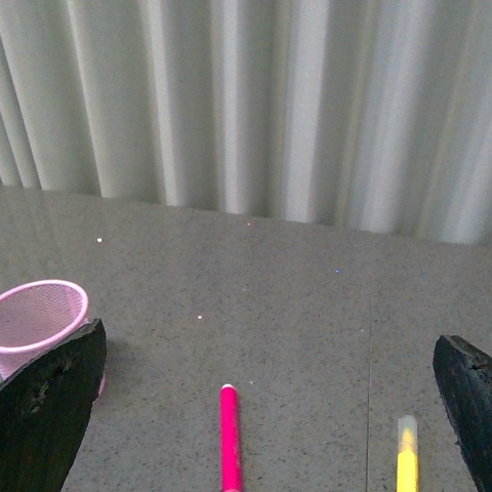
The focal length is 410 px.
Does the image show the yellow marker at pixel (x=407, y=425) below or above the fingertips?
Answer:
Below
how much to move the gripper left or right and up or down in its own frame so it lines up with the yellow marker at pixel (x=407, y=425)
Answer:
139 millimeters to the right; 238 millimeters down
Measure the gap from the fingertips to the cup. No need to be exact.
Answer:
About 349 millimeters
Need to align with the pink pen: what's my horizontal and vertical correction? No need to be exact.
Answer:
15 millimeters to the left; 235 millimeters down
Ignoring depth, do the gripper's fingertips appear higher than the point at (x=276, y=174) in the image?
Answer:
No
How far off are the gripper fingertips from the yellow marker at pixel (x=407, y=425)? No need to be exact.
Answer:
About 315 millimeters
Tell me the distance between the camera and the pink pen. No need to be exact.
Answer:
About 343 millimeters
